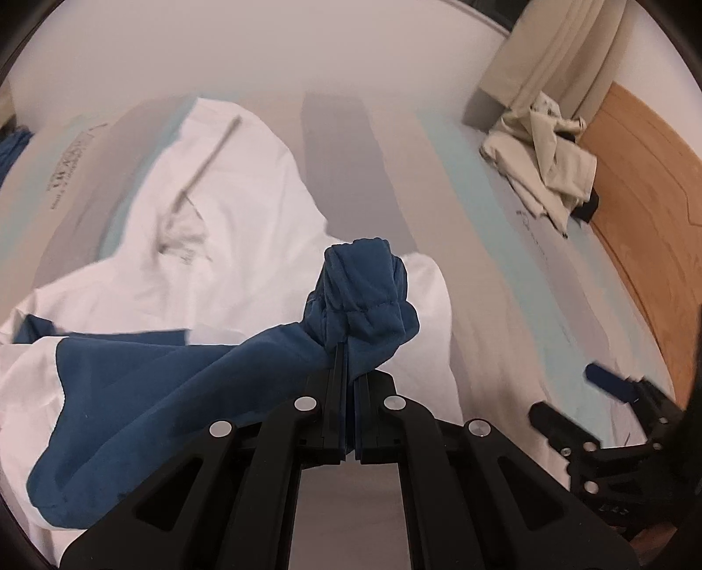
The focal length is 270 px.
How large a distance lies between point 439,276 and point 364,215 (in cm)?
14.9

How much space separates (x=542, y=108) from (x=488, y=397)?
2.852ft

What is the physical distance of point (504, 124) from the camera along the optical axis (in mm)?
591

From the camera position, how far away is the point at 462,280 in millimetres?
337

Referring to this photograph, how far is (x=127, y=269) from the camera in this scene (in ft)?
0.638

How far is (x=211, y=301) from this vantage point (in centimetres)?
22.2

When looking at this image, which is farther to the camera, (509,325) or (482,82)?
(482,82)

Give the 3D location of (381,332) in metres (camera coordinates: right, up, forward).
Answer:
(0.012, -0.018, 0.107)

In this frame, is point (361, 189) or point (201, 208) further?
point (361, 189)

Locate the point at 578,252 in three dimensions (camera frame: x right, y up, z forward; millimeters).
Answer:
(616, 99, 532)

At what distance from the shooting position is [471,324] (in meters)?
0.299

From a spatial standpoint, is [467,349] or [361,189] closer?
[467,349]

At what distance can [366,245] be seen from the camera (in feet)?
0.375

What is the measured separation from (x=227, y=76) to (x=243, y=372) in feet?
2.309

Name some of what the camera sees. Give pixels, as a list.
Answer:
- wooden headboard panel [649,183]
- blue sleeve [153,394]

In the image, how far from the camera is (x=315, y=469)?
0.170 metres

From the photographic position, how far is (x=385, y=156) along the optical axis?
453 mm

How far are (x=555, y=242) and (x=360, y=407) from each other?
2.197 feet
